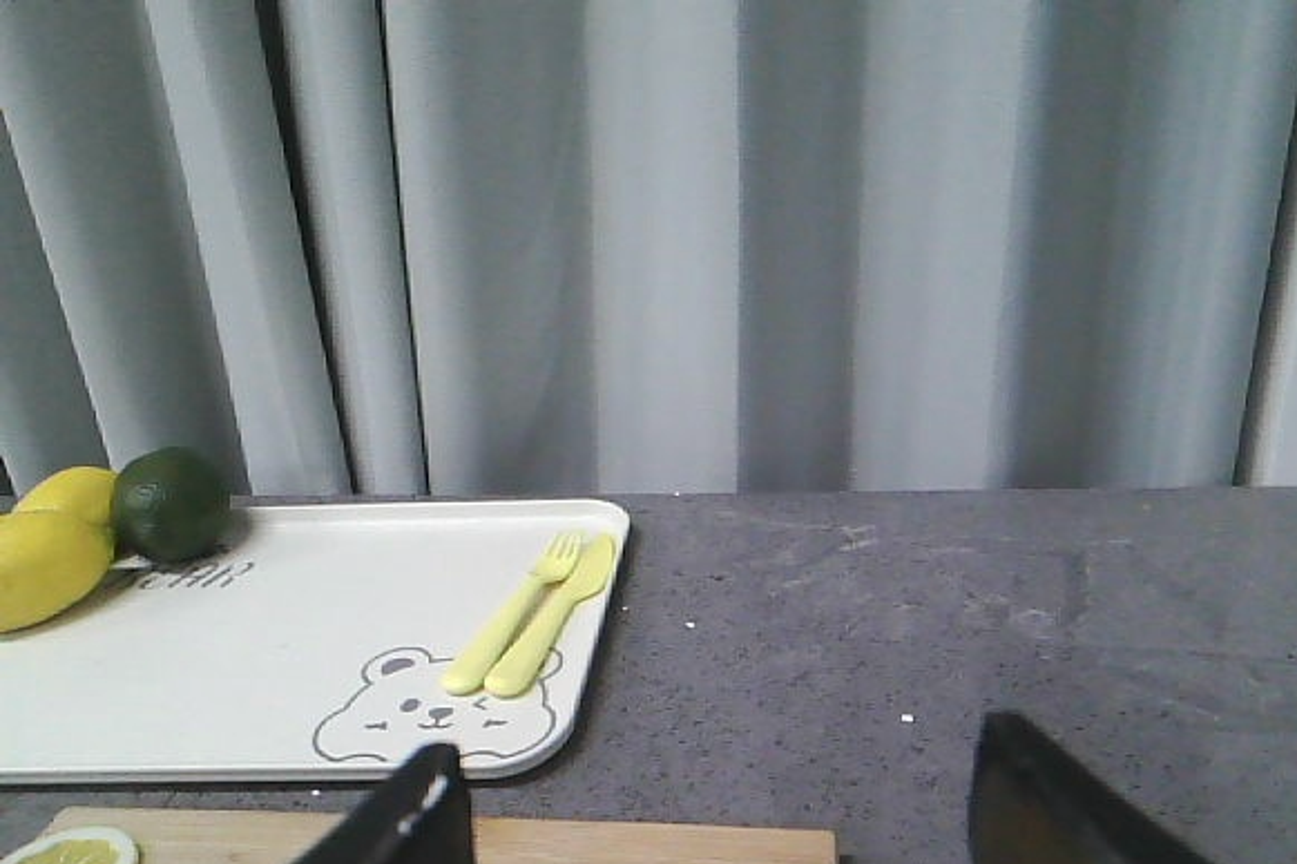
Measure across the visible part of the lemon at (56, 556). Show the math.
Actual size ≈ 5.6 cm
Edges: (56, 512), (56, 612)
Size in pixels = 612 - 512 = 100 px
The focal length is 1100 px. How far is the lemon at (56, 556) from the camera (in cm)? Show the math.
Distance = focal length * actual size / size in pixels = 1100 * 5.6 / 100 = 61.6 cm
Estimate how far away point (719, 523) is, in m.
0.699
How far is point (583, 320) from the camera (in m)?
0.757
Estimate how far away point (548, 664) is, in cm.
55.7
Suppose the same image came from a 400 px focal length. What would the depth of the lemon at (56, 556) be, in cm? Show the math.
Distance = focal length * actual size / size in pixels = 400 * 5.6 / 100 = 22.4 cm
